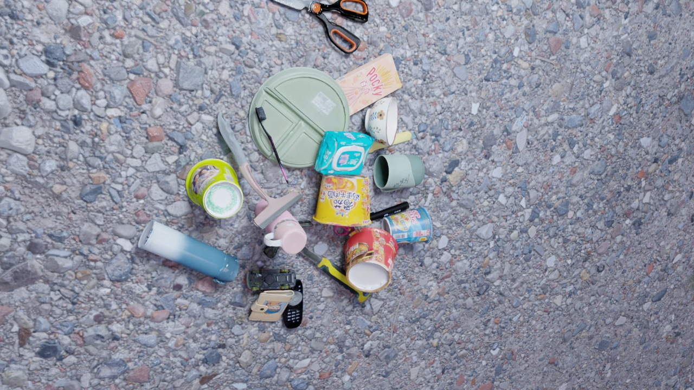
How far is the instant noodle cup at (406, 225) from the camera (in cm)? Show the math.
Edge pixels: (381, 224), (432, 224)
Actual size ≈ 13.1 cm
Size in pixels = 432 − 381 = 51 px
Focal length ≈ 500 px
Depth = focal length × actual size / size in pixels = 500 × 13.1 / 51 = 128.4 cm
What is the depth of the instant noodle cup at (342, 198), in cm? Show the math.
Edge pixels: (312, 216), (370, 216)
Actual size ≈ 13.3 cm
Size in pixels = 370 − 312 = 58 px
Depth = focal length × actual size / size in pixels = 500 × 13.3 / 58 = 114.7 cm
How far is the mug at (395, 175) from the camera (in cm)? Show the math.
Edge pixels: (373, 172), (425, 172)
Actual size ≈ 12.9 cm
Size in pixels = 425 − 373 = 52 px
Depth = focal length × actual size / size in pixels = 500 × 12.9 / 52 = 124.0 cm
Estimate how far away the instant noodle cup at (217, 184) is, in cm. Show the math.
Edge pixels: (214, 158), (214, 217)
Actual size ≈ 12.3 cm
Size in pixels = 217 − 158 = 59 px
Depth = focal length × actual size / size in pixels = 500 × 12.3 / 59 = 104.2 cm
